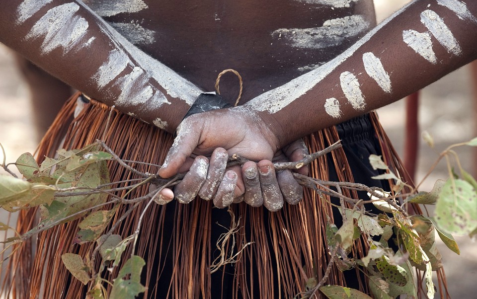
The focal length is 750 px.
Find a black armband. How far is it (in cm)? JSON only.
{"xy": [206, 104], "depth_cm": 76.2}
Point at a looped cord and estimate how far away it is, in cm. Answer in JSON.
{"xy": [239, 82], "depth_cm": 80.8}
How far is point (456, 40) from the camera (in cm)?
74.8
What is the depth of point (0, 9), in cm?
76.0
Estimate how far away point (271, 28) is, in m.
0.818
